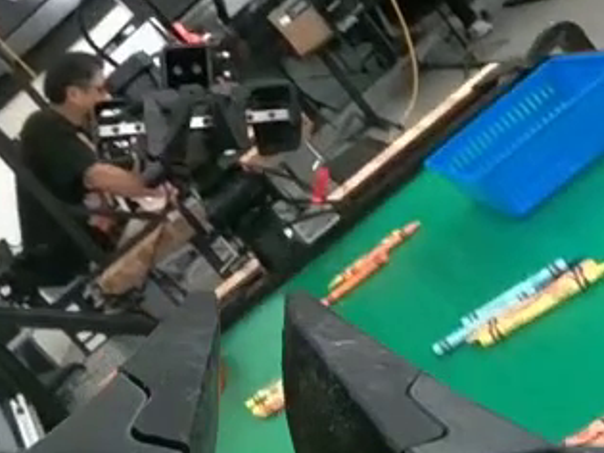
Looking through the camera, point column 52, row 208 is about 1832 millimetres away.
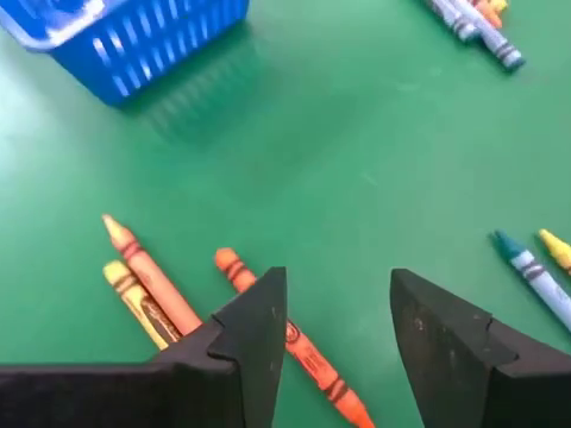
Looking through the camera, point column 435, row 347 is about 76 millimetres away.
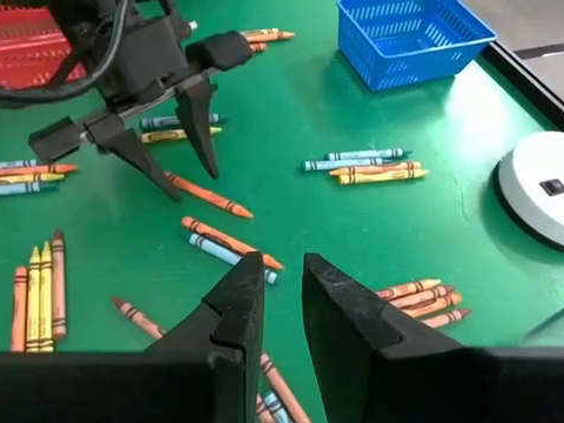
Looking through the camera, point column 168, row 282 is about 295 millimetres away.
